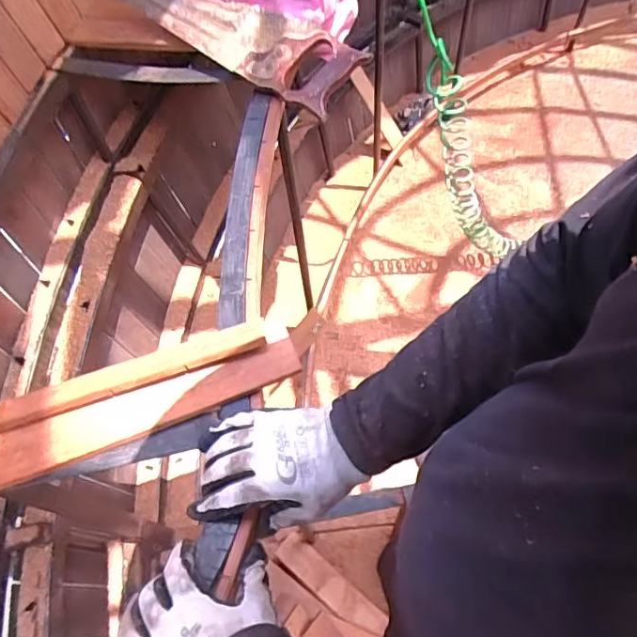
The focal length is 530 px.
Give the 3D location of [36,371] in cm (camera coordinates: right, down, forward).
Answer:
(-41.8, 7.8, 78.6)

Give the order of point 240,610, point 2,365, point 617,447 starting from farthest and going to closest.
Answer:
point 2,365, point 240,610, point 617,447

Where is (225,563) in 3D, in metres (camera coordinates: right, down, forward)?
(-0.078, 0.203, 0.447)

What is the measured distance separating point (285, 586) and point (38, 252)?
0.805 metres

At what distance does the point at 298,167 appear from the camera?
1626 millimetres

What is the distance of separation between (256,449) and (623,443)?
0.982 feet

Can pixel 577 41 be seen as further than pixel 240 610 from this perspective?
Yes

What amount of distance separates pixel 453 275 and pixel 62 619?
119.6 centimetres

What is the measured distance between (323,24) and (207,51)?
0.180 metres

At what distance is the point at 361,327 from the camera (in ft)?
4.838

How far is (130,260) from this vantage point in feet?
3.442

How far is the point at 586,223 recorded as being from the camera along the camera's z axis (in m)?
0.346

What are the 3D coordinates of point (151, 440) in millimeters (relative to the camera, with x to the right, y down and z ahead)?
(-158, 115, 504)

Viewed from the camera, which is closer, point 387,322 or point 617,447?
point 617,447

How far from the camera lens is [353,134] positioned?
1.843 metres

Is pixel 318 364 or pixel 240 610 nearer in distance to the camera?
pixel 240 610

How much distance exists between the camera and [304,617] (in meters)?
1.035

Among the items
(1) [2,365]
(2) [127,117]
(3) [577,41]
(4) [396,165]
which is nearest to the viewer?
(1) [2,365]

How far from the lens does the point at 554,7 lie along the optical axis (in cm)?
211.9

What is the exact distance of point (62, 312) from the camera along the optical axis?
0.860 meters

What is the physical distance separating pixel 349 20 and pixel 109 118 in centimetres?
53.8

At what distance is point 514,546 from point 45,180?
0.909 meters

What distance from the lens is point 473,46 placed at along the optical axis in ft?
6.666
